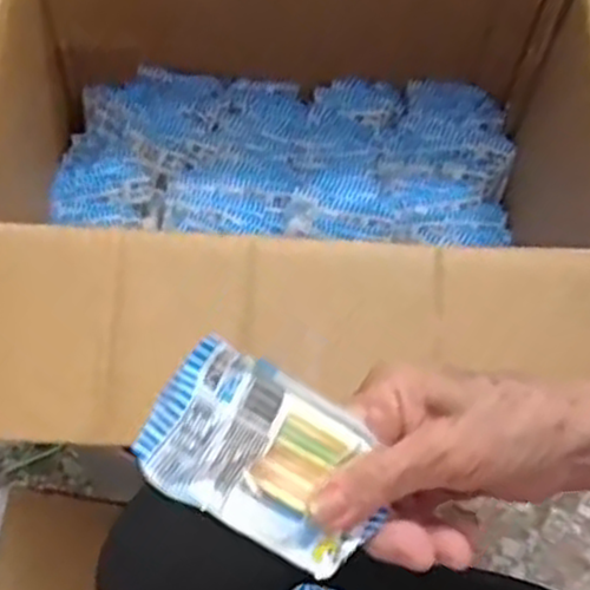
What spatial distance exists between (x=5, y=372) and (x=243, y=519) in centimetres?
19.9

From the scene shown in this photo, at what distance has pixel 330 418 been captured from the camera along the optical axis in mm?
347

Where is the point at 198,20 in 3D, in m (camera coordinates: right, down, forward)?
(-0.078, -0.219, 0.723)

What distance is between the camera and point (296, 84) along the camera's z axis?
0.781 metres

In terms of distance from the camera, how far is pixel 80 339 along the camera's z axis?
476 millimetres

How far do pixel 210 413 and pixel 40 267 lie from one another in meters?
0.202

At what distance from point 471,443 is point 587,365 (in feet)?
0.602

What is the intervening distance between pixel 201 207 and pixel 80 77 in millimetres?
149

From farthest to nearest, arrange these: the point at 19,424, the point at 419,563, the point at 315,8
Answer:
the point at 315,8, the point at 19,424, the point at 419,563

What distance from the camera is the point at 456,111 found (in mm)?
771

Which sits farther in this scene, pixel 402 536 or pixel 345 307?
pixel 345 307

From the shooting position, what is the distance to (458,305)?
1.644 feet

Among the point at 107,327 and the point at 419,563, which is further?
the point at 107,327

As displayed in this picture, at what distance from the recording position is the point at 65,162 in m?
0.750

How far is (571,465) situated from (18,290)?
300 mm

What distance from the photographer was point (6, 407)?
18.21 inches

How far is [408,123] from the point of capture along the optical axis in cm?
77.0

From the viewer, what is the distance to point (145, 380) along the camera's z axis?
1.553 ft

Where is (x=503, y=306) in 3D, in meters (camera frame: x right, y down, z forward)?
(0.115, 0.007, 0.503)

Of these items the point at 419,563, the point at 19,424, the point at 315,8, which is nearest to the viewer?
the point at 419,563

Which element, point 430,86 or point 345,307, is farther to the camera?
point 430,86

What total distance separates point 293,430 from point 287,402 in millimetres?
11

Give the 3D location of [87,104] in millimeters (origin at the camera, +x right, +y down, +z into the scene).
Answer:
(-181, -166, 772)
